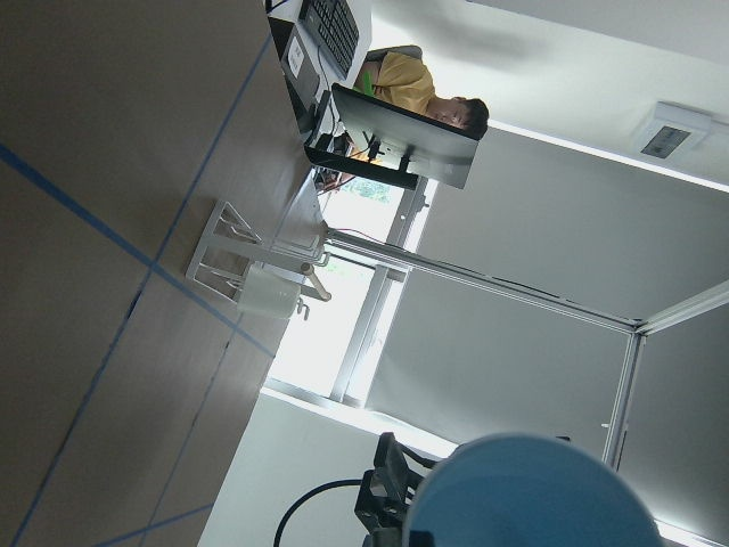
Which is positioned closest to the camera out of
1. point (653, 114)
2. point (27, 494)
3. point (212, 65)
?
point (27, 494)

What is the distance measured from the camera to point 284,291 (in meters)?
0.782

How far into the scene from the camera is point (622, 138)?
8.916 feet

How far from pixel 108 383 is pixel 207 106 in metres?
0.380

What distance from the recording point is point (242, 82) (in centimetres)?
76.6

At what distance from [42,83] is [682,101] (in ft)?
8.496

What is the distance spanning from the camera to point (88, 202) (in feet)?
1.748

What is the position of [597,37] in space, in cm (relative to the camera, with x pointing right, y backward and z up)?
(94.4, -214.6, 97.3)

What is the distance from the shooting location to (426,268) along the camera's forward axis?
1.495m

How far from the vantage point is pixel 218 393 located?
3.597ft

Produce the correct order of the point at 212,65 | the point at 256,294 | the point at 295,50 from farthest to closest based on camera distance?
1. the point at 295,50
2. the point at 256,294
3. the point at 212,65

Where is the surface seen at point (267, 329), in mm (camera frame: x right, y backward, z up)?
(-240, -1297, -131)

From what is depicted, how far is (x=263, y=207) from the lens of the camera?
39.72 inches

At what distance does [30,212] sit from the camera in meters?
0.464

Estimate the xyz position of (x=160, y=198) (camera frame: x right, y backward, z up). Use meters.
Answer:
(-0.255, -0.659, 0.097)

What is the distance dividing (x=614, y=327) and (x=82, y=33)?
4.558 ft

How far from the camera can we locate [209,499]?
4.172 ft

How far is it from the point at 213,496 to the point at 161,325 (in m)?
0.711

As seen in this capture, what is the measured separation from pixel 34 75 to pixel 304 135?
909 mm

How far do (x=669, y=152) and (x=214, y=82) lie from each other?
2.518m

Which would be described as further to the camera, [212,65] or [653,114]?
[653,114]

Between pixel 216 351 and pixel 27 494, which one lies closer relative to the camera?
pixel 27 494

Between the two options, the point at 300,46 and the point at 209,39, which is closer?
the point at 209,39
